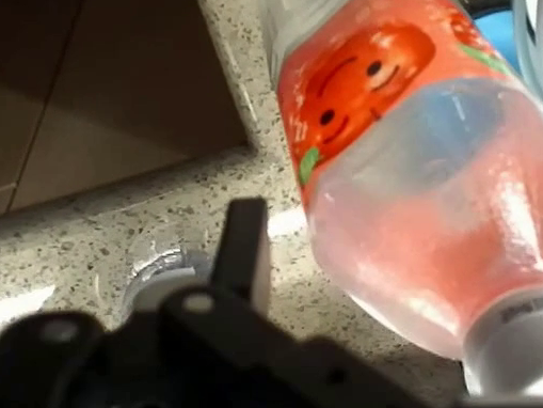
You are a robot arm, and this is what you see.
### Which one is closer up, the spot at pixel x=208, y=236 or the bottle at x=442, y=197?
The bottle at x=442, y=197.

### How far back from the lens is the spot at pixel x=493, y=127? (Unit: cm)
19.6 centimeters.

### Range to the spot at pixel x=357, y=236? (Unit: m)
0.209 meters.

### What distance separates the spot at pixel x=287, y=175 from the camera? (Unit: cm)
48.9 centimeters.

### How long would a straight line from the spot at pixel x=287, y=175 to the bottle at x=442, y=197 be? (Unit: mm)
296 millimeters.

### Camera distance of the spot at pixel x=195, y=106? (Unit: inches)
24.0 inches.

